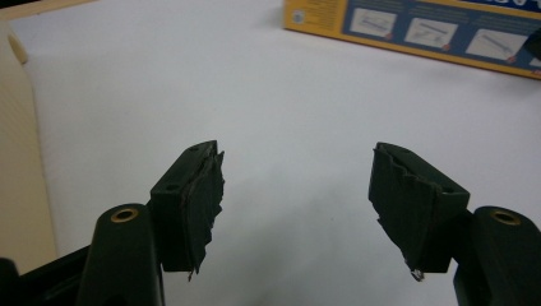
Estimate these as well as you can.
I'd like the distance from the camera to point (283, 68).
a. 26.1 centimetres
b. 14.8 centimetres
a
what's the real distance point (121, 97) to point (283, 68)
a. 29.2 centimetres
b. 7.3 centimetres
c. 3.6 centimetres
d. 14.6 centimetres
d
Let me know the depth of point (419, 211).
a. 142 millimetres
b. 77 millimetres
b
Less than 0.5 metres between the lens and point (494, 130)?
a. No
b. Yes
b
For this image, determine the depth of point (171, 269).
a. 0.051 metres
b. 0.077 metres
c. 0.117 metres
b
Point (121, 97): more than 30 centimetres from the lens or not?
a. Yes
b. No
b
